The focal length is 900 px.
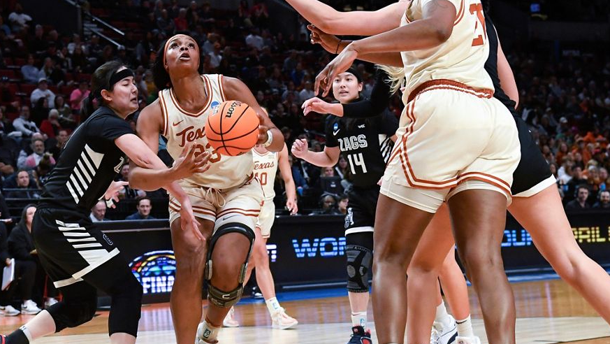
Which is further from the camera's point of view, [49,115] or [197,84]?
[49,115]

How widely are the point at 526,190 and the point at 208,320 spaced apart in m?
2.03

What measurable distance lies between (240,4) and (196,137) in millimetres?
20310

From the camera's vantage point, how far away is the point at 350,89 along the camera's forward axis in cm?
714

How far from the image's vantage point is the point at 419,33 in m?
3.54

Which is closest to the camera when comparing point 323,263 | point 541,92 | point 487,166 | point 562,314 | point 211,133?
point 487,166

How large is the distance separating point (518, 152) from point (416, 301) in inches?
40.0

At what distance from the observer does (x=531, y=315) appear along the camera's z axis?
880 centimetres

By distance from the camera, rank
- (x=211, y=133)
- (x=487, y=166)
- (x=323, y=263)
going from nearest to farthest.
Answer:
(x=487, y=166) < (x=211, y=133) < (x=323, y=263)

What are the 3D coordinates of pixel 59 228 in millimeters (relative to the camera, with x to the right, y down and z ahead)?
(-1412, 323, 5187)

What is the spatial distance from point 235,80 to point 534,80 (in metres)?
22.5

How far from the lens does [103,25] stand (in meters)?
21.6

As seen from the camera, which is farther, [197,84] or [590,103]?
[590,103]

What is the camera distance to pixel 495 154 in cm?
378

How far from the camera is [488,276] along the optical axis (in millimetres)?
3661

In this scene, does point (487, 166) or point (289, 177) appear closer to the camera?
point (487, 166)

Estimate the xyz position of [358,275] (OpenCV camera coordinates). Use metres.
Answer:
(0.42, 0.80, 6.99)

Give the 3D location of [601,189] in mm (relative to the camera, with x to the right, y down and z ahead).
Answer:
(5881, 353, 17911)

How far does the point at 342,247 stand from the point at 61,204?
930cm

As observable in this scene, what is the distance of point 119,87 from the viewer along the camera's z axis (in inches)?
212

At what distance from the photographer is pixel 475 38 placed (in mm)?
3854

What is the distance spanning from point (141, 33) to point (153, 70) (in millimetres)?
16648

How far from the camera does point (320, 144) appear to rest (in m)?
17.3
